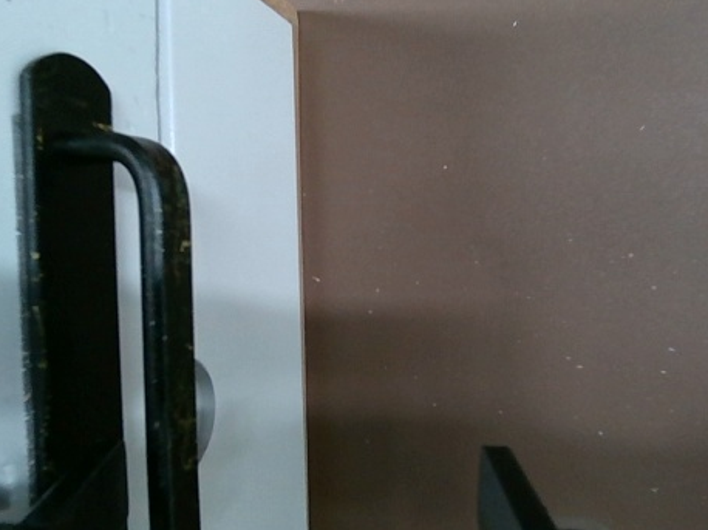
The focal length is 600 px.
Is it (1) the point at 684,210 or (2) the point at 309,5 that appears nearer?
(1) the point at 684,210

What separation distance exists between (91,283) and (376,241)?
159 millimetres

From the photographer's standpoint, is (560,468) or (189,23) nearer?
(189,23)

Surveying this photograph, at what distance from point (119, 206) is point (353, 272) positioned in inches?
5.77

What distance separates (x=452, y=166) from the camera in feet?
0.913

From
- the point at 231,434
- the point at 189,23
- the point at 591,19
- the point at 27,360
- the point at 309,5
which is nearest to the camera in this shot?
the point at 27,360

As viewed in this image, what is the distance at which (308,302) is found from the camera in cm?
30.5

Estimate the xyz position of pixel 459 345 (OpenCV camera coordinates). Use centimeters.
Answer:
(4.9, 3.8, 28.2)

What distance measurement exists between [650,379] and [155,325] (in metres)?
0.211

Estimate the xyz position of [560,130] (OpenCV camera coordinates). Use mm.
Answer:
(90, -59, 262)

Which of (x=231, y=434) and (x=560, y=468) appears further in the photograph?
(x=560, y=468)

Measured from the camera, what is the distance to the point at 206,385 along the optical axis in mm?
212

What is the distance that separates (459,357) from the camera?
0.282m

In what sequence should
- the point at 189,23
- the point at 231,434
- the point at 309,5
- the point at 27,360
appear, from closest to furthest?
the point at 27,360 < the point at 189,23 < the point at 231,434 < the point at 309,5

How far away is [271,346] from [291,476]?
6.6 cm

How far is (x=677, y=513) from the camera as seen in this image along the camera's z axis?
0.839 ft

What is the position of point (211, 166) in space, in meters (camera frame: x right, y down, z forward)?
(-0.052, -0.036, 0.216)

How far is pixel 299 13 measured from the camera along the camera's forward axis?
29.9 cm

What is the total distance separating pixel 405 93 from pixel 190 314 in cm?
17.7

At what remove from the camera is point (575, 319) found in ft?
0.868

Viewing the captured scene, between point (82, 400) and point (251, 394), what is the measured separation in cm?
9.9

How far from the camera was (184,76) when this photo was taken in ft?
0.657

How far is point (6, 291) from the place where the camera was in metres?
0.135
